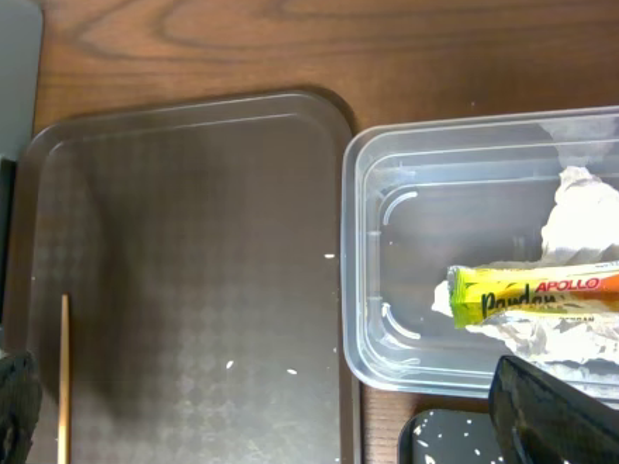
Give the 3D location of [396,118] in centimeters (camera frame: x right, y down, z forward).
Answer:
(6.3, -8.4, 34.6)

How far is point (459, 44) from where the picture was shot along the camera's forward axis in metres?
0.346

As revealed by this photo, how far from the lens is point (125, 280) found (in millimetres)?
366

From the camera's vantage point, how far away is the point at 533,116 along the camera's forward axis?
24.6 cm

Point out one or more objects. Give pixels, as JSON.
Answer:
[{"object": "clear bin", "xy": [404, 258]}]

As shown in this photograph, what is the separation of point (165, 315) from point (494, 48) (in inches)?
12.51

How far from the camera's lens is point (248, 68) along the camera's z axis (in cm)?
37.5

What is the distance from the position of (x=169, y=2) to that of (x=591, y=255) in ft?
1.262

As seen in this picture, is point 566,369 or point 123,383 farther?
point 123,383

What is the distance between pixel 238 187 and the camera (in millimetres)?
360

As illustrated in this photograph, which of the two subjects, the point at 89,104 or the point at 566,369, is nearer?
the point at 566,369

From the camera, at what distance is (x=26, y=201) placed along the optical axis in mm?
390

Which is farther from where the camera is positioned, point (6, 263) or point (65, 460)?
point (6, 263)

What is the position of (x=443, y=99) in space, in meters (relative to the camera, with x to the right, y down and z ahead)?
(0.096, -0.097, 0.342)

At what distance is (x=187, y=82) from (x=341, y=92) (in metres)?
0.133

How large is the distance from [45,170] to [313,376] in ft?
0.984

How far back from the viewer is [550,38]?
335 millimetres

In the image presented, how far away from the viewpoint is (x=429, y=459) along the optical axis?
307mm
